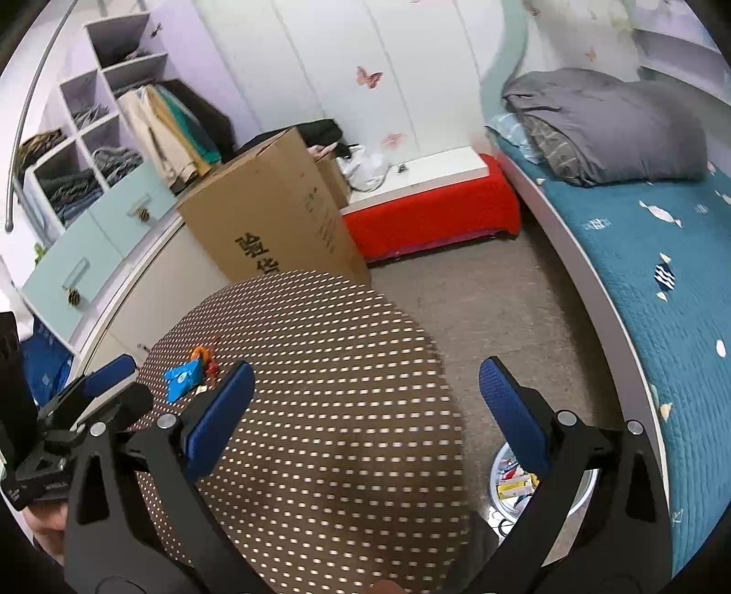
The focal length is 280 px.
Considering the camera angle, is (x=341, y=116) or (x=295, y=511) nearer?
(x=295, y=511)

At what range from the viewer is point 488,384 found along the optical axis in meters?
0.103

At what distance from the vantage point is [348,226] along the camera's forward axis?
1.273 meters

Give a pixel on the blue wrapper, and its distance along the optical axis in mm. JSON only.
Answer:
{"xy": [183, 377], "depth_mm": 312}

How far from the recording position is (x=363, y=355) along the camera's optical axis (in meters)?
0.259

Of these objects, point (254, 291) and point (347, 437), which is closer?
point (347, 437)

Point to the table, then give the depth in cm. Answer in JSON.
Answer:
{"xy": [320, 366], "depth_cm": 26.8}

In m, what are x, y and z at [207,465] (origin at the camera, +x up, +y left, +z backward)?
(-0.056, 0.049, -0.062)

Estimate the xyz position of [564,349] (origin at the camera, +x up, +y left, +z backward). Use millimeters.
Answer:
(-235, -689, -792)

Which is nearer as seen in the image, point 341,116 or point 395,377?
point 395,377

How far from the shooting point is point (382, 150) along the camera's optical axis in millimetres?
1354

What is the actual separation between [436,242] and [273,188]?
2.663 feet

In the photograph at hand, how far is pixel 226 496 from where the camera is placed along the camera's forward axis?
185 millimetres

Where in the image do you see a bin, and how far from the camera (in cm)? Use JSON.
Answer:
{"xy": [495, 471], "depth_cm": 44.7}

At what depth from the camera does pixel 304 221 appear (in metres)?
0.883

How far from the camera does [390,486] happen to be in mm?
163

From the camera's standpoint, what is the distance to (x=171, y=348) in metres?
0.406

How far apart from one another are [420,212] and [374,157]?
36.5 centimetres

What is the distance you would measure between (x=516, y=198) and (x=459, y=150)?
0.399 m

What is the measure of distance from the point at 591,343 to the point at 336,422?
981 millimetres
